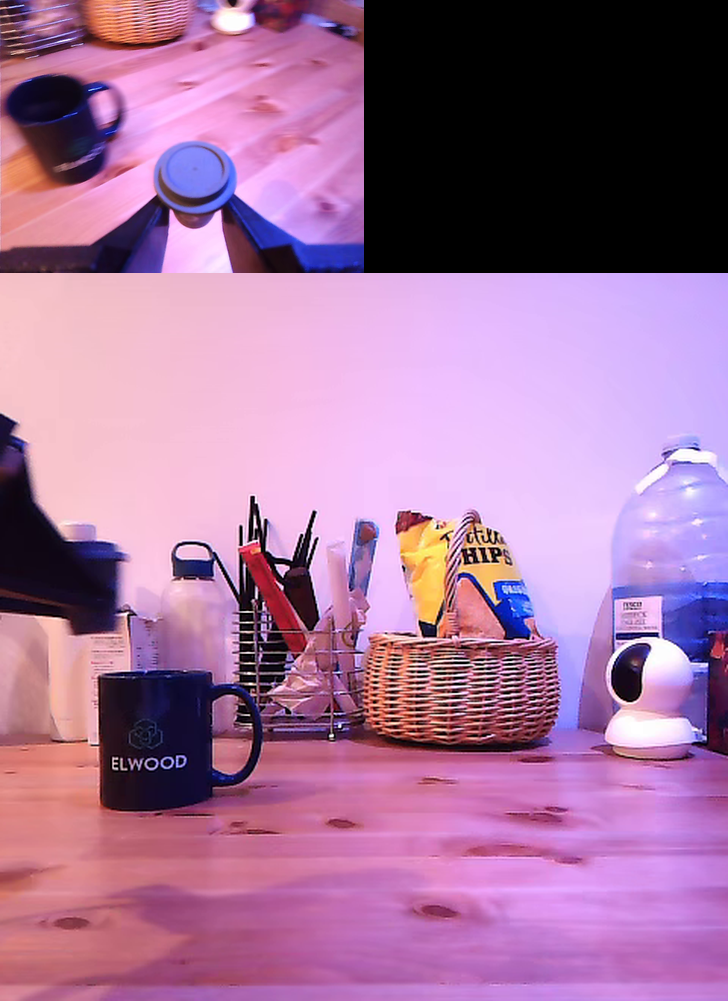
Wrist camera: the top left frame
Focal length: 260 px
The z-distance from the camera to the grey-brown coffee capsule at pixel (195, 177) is 10.2 cm.
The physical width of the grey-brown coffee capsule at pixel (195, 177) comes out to 3.4 cm.
